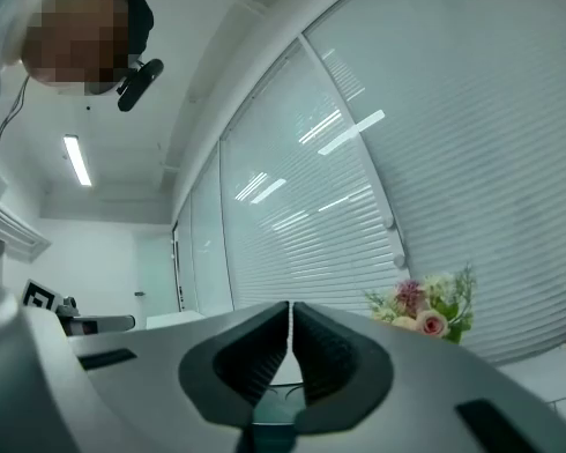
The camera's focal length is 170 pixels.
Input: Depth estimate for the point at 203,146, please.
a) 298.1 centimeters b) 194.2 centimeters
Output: b
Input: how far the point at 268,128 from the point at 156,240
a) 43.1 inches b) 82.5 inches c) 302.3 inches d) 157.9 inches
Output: d
